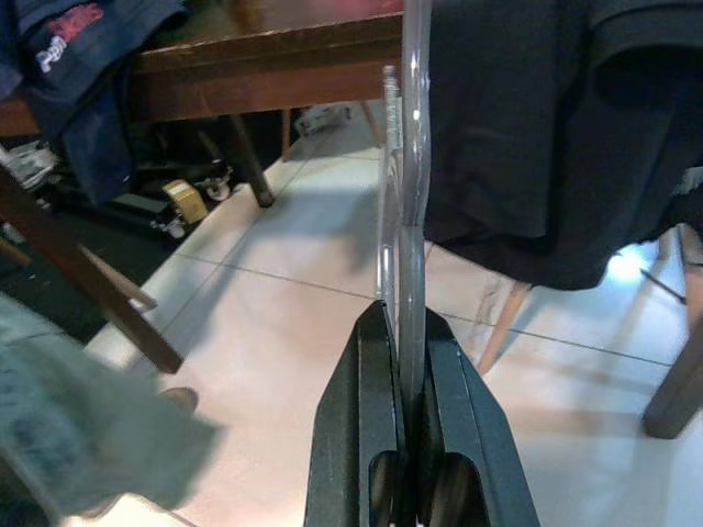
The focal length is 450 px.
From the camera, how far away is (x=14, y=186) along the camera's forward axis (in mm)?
679

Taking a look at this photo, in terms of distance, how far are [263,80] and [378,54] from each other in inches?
4.41

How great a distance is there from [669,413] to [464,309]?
0.38 m

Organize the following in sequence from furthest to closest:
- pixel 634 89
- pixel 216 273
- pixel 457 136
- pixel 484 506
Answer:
pixel 216 273 > pixel 457 136 > pixel 634 89 > pixel 484 506

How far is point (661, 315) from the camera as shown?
31.97 inches

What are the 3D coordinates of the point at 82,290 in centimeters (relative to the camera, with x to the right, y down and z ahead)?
(-49.4, 6.0, 81.4)

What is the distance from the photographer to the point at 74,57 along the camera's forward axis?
0.39m

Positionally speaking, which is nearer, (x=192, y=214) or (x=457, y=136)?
(x=457, y=136)

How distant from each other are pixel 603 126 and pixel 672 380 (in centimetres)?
48.4

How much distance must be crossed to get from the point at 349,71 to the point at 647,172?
0.800ft

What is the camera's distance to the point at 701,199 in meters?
0.45

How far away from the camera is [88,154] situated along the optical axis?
1.488 feet

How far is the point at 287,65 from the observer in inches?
15.22

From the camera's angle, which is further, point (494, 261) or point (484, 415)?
point (494, 261)

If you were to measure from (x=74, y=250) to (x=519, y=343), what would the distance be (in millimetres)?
829

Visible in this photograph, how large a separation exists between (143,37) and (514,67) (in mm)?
319

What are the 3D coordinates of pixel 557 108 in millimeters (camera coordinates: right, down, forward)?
(138, -101, 298)

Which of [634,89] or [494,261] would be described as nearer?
[634,89]

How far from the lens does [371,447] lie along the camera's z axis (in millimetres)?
65

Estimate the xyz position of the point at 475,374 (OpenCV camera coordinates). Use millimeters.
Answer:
(22, 21, 78)

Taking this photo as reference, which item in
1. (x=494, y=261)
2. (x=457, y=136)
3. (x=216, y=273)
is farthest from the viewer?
(x=216, y=273)

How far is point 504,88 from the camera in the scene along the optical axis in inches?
12.10

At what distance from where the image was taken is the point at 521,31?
287 mm
